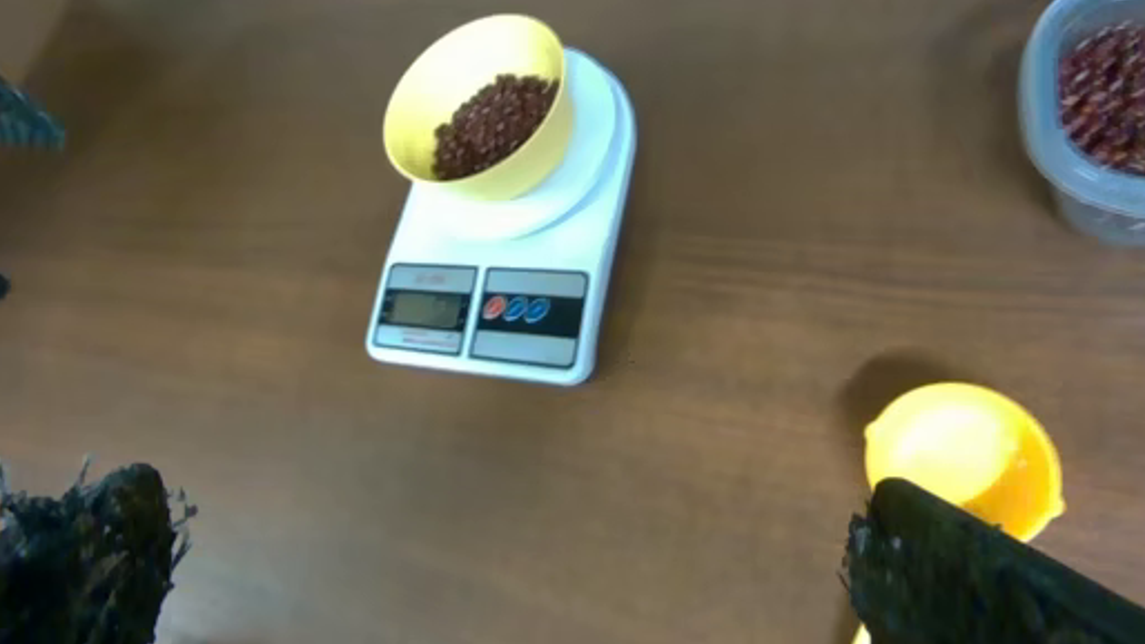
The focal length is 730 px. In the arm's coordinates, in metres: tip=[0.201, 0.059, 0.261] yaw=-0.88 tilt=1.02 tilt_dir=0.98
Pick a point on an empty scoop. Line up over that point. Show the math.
Empty scoop: at (963, 462)
Going straight down, the gripper lands at: (785, 620)
Offset right in the image: about 0.081 m
Offset up in the image: about 0.055 m
Image right, in the arm's axes = (cos(yaw), sin(yaw)) = (cos(-0.88), sin(-0.88)) = (0.637, -0.771)
Image up, in the arm's axes = (-sin(yaw), cos(yaw)) = (0.771, 0.637)
Move = offset right * image right + offset up * image up = 0.081 * (0.637, -0.771) + 0.055 * (0.771, 0.637) = (0.094, -0.027) m
Target = tip + move = (0.201, 0.059) + (0.094, -0.027) = (0.295, 0.032) m
Length of the move = sqrt(0.094^2 + (-0.027)^2) = 0.098 m
Lined up to begin with (within 0.02 m)? 0.098 >= 0.02, so no
